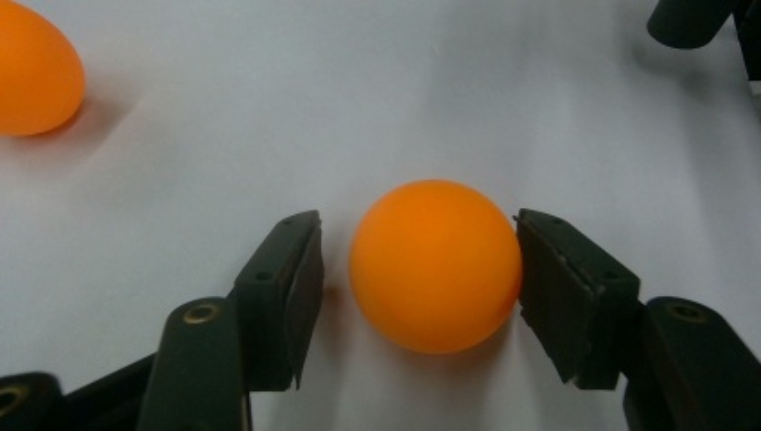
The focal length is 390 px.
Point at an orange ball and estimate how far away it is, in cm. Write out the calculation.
Pixel: (435, 259)
Opposite edges: (436, 180), (436, 352)
Span in pixels = 352 − 180 = 172 px
Actual span ≈ 3.7 cm
Distance from the camera = focal length × actual span ÷ span in pixels = 390 × 3.7 ÷ 172 = 8.4 cm
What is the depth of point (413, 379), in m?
0.10
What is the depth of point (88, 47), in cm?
15.5
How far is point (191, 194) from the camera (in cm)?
12.1
